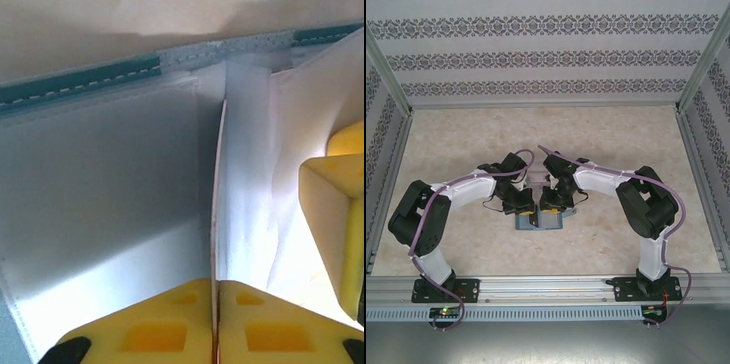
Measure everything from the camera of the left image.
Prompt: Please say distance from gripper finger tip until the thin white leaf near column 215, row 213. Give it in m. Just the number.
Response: 0.030

